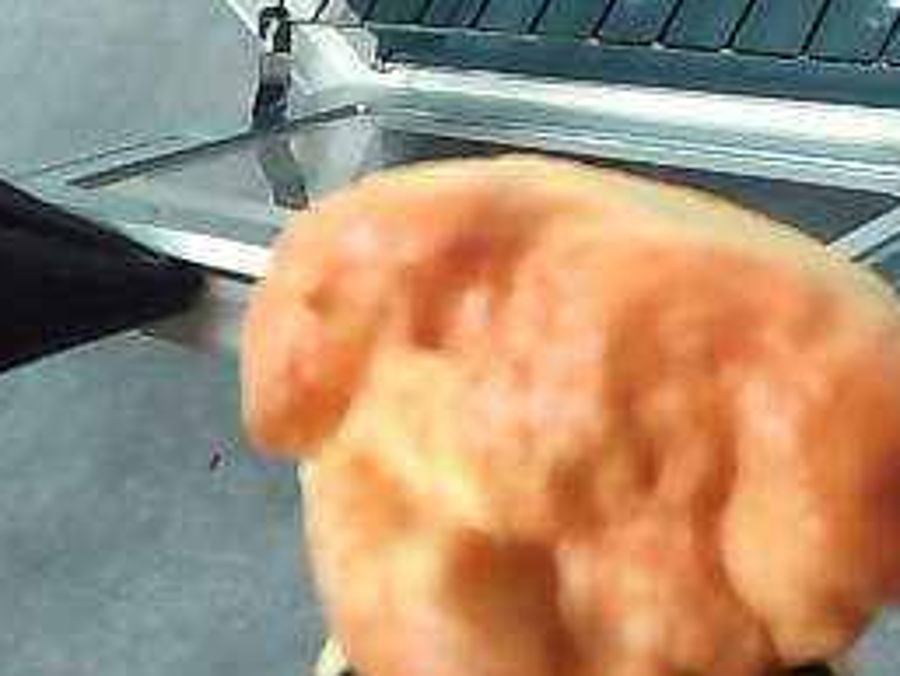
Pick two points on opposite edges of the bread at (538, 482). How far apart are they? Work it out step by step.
Real span ~ 4.0 cm
Opposite edges: (257, 296), (809, 661)
Apparent span = sqrt((809 - 257)**2 + (661 - 296)**2) = 662 px
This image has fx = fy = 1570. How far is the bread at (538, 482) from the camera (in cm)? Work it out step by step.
Distance from the camera = focal length * real span / apparent span = 1570 * 4.0 / 662 = 9.5 cm
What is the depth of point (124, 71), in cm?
74.0
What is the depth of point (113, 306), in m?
0.445
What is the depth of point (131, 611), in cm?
54.1
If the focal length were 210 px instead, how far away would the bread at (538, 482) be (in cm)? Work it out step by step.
Distance from the camera = focal length * real span / apparent span = 210 * 4.0 / 662 = 1.3 cm
